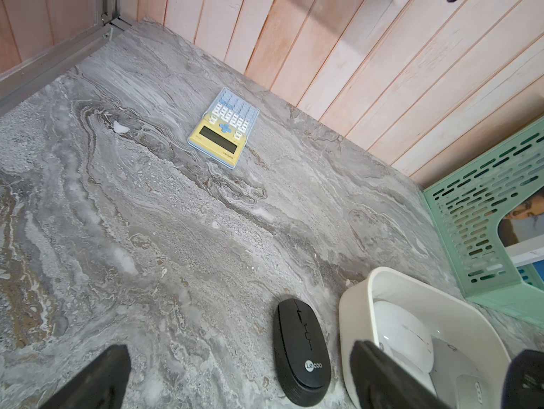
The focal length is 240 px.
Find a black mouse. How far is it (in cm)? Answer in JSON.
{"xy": [301, 351], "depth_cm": 24.1}
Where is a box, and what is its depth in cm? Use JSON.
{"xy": [354, 304], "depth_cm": 29.0}
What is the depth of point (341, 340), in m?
0.296
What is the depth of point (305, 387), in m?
0.227
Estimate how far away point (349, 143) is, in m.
0.567
